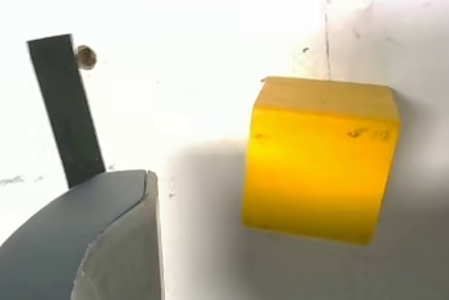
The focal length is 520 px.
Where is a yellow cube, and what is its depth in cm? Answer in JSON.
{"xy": [324, 136], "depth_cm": 14.5}
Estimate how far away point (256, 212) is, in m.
0.16
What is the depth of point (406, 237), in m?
0.19
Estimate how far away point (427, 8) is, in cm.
15.7
